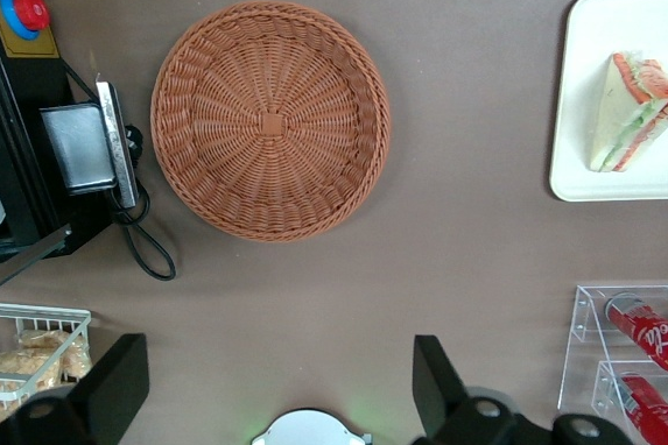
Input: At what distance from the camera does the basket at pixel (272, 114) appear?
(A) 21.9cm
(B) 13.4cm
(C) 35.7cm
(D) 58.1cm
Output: (D) 58.1cm
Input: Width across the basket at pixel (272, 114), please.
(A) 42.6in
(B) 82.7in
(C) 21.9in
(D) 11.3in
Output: (D) 11.3in
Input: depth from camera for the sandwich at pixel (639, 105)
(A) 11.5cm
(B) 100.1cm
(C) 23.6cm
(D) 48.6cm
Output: (D) 48.6cm
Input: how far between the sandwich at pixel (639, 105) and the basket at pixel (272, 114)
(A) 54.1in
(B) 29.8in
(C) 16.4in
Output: (C) 16.4in
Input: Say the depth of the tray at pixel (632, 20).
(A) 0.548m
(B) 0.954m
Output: (A) 0.548m
